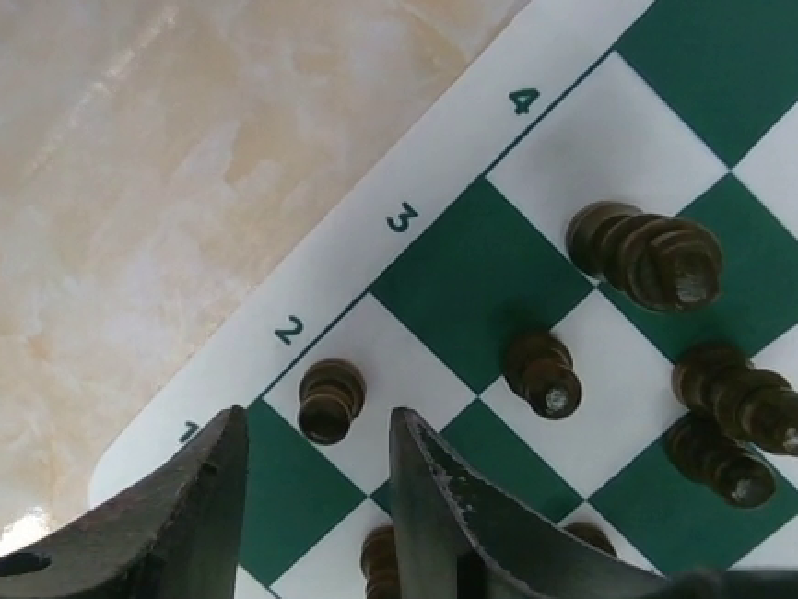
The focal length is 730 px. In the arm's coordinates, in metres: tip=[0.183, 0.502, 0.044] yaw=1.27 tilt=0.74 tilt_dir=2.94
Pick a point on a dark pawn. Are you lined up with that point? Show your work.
Dark pawn: pixel (332, 400)
Where the gripper would land if lowered vertically: (320, 422)
Error right in the picture ≈ 0.003 m
Error up in the picture ≈ 0.004 m
Picture right, in the arm's axes = (cos(yaw), sin(yaw)) = (cos(1.27), sin(1.27)) = (0.296, 0.955)
Picture up, in the arm's axes = (-sin(yaw), cos(yaw)) = (-0.955, 0.296)
Move = error right × picture right + error up × picture up = 0.003 × (0.296, 0.955) + 0.004 × (-0.955, 0.296) = (-0.003, 0.004) m
Goal = tip + move = (0.183, 0.502) + (-0.003, 0.004) = (0.180, 0.506) m
Distance to move = √((-0.003)² + 0.004²) = 0.005 m
Lined up (within 0.02 m)? 0.005 < 0.02, so yes
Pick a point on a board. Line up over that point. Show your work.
Board: pixel (347, 275)
Where the gripper would land if lowered vertically: (320, 422)
Error right in the picture ≈ 0.004 m
Error up in the picture ≈ 0.028 m
Picture right, in the arm's axes = (cos(yaw), sin(yaw)) = (cos(1.27), sin(1.27)) = (0.296, 0.955)
Picture up, in the arm's axes = (-sin(yaw), cos(yaw)) = (-0.955, 0.296)
Move = error right × picture right + error up × picture up = 0.004 × (0.296, 0.955) + 0.028 × (-0.955, 0.296) = (-0.026, 0.012) m
Goal = tip + move = (0.183, 0.502) + (-0.026, 0.012) = (0.157, 0.514) m
Distance to move = √((-0.026)² + 0.012²) = 0.029 m
Already lined up (within 0.02 m)? 0.029 ≥ 0.02, so no
